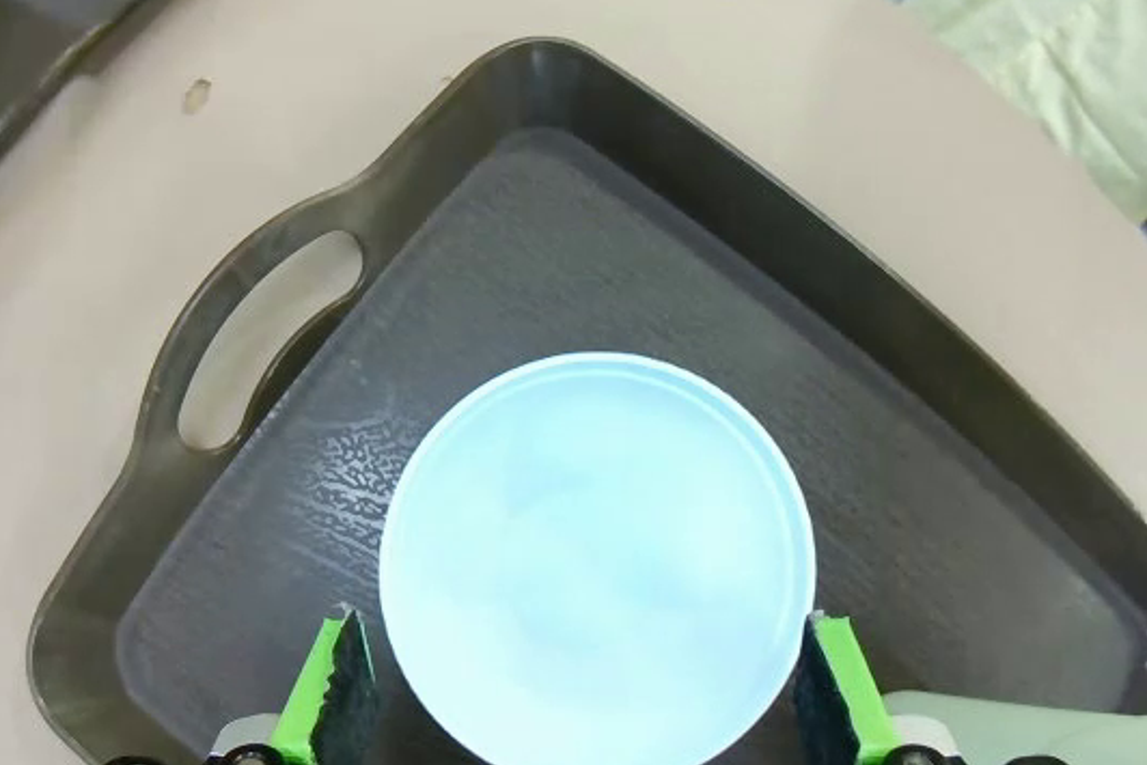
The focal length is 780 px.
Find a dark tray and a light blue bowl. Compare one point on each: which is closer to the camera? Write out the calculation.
Dark tray: at (553, 214), depth ~ 26.0 cm
Light blue bowl: at (596, 565), depth ~ 19.4 cm
Comparison: 19.4 < 26.0
Answer: light blue bowl
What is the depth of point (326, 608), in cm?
23.1
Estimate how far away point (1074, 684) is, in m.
0.265
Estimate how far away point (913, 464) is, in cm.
26.5
